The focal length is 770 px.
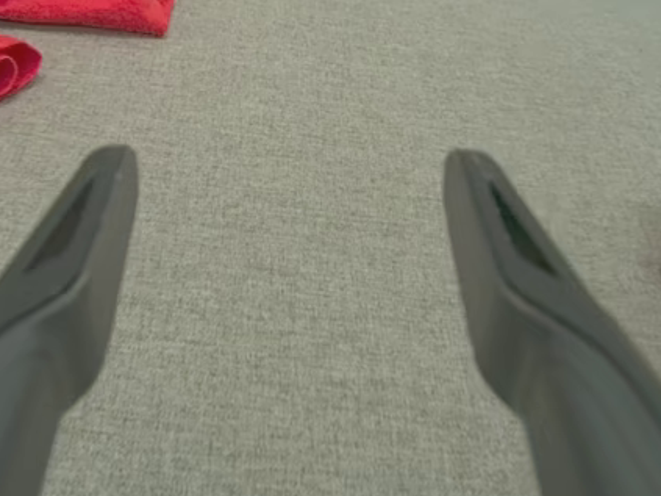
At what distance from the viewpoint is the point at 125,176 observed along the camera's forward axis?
9.3cm

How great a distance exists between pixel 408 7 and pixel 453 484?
260mm

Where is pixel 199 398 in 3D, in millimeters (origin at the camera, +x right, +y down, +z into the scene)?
(-35, 40, 211)

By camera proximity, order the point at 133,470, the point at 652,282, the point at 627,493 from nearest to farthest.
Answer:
the point at 627,493 < the point at 133,470 < the point at 652,282

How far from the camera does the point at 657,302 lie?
26.6 cm

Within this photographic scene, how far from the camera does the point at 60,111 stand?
0.275 metres

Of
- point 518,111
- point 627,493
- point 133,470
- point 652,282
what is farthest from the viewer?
point 518,111

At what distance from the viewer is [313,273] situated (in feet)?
0.808

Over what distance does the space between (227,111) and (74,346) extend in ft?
0.731

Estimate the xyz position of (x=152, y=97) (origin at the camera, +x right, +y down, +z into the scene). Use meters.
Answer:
(-0.070, -0.060, 0.289)

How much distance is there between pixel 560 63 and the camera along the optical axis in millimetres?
371

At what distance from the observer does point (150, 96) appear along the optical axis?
11.44 inches

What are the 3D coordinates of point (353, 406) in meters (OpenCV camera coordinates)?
(0.006, 0.042, 0.219)

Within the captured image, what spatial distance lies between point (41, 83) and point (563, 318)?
0.835 ft

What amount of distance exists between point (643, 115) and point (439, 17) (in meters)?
0.110

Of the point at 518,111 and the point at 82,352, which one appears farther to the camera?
the point at 518,111

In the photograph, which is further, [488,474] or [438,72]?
[438,72]

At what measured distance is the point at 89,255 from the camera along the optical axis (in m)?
0.080

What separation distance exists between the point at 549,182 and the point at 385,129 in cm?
6.6

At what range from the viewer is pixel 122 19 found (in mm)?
310

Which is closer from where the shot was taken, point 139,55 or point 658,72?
point 139,55

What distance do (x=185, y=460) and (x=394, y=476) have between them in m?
0.054

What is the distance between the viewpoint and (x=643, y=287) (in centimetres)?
26.9
